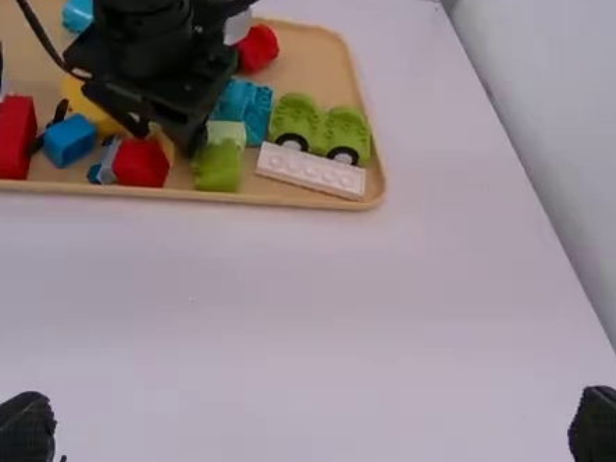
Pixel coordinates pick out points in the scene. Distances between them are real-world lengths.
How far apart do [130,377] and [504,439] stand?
25.8 cm

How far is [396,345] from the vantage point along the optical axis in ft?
1.337

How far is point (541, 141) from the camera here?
591mm

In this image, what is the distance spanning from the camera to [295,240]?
1.460 feet

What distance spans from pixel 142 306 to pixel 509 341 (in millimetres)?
284

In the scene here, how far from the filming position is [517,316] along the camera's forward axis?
0.454 m

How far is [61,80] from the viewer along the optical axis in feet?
1.592

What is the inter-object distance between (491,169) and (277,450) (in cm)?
36.8

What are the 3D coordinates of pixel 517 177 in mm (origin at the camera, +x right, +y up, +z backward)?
(221, 56, -569)

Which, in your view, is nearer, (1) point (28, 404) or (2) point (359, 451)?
(1) point (28, 404)

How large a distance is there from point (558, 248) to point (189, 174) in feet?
1.145

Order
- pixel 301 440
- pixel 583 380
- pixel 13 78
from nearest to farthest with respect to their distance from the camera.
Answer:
pixel 301 440, pixel 583 380, pixel 13 78

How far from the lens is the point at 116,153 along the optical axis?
16.54 inches

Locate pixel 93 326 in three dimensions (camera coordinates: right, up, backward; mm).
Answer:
(-141, -62, -360)

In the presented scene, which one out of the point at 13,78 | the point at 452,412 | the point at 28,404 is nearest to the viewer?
the point at 28,404

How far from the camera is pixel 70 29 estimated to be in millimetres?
523

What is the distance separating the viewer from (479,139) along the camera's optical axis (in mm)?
592

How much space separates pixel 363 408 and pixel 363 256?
0.419 ft

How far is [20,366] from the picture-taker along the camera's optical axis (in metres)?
0.333

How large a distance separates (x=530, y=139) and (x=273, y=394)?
0.424 m

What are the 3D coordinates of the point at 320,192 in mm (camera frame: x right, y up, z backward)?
(11, 34, -478)

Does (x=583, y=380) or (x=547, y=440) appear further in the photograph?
(x=583, y=380)

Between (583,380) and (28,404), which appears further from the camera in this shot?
(583,380)
